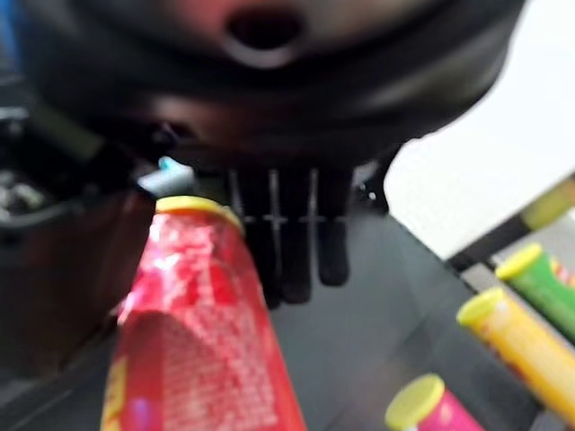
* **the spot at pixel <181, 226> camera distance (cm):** 10.1
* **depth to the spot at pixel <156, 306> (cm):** 8.1
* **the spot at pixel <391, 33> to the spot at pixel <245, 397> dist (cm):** 8.5
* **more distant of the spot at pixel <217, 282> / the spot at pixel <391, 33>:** spot at pixel <217, 282>
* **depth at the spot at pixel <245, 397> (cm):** 7.0
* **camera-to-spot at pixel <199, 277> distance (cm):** 8.7
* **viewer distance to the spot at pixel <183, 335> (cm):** 7.6
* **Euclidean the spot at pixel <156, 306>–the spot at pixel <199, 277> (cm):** 1.4
